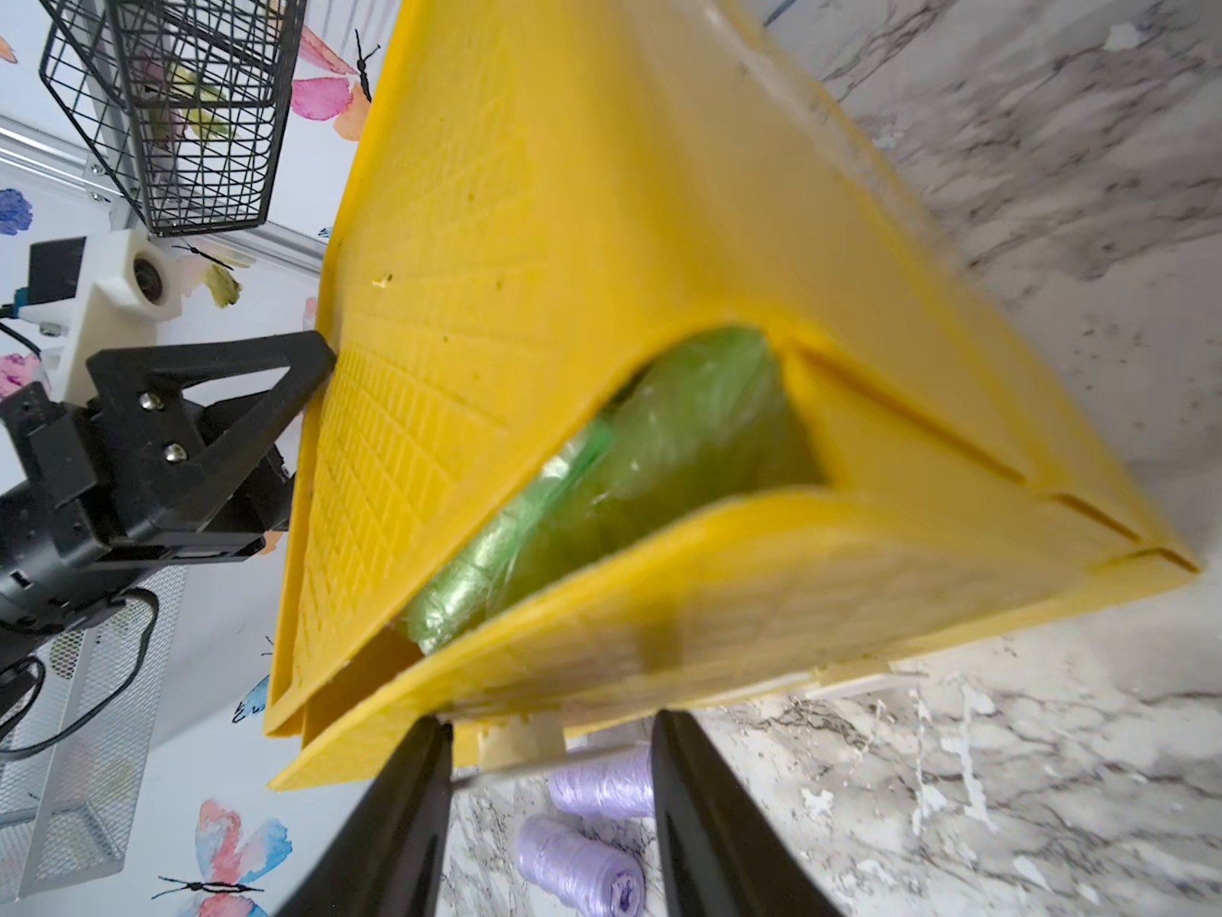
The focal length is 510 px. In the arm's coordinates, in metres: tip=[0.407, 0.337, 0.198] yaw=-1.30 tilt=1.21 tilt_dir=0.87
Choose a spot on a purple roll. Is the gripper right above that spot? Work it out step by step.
Purple roll: pixel (606, 788)
Going straight down, the gripper lands at: (969, 727)
Gap right in the image ≈ -0.176 m
Gap up in the image ≈ -0.035 m
Image right, in the arm's axes = (cos(yaw), sin(yaw)) = (cos(-1.30), sin(-1.30)) = (0.267, -0.964)
Image up, in the arm's axes = (-sin(yaw), cos(yaw)) = (0.964, 0.267)
Move = gap right · image right + gap up · image up = -0.176 · (0.267, -0.964) + (-0.035) · (0.964, 0.267) = (-0.081, 0.160) m
Goal = tip + move = (0.407, 0.337) + (-0.081, 0.160) = (0.326, 0.497) m
Distance to move = √((-0.081)² + 0.160²) = 0.179 m
Lined up (within 0.02 m)? 0.179 ≥ 0.02, so no
